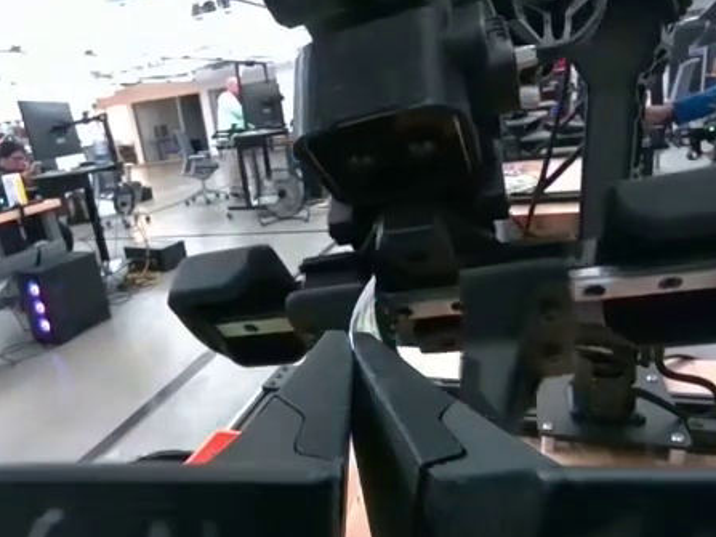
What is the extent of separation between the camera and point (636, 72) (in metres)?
0.438

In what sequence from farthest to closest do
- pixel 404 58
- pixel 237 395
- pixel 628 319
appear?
pixel 237 395
pixel 628 319
pixel 404 58

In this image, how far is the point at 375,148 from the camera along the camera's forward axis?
152 mm

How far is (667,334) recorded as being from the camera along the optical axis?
176 millimetres

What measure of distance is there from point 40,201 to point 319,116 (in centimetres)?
375.4

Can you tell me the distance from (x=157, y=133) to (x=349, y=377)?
6141 millimetres

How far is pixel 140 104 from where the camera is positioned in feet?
17.936

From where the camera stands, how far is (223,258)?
0.609 ft

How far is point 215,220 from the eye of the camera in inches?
219.15

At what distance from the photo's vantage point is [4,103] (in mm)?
4651

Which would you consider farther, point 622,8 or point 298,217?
point 298,217

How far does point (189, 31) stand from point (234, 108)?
0.901m

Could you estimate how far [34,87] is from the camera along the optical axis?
15.996 feet

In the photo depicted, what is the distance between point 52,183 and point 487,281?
388.0 cm

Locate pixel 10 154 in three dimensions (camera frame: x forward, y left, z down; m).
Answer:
(3.325, 2.378, -0.781)

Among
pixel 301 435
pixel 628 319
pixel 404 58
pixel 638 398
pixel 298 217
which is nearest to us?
pixel 301 435

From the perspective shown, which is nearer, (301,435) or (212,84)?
(301,435)

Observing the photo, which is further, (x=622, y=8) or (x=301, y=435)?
(x=622, y=8)

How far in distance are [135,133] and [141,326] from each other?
10.160 ft

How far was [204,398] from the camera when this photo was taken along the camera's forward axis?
2338mm

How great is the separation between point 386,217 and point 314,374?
0.097 m

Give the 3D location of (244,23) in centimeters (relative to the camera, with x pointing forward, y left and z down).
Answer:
(547.9, 122.7, -263.1)

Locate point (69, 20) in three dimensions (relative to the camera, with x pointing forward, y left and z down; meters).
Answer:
(4.871, 2.854, -2.463)
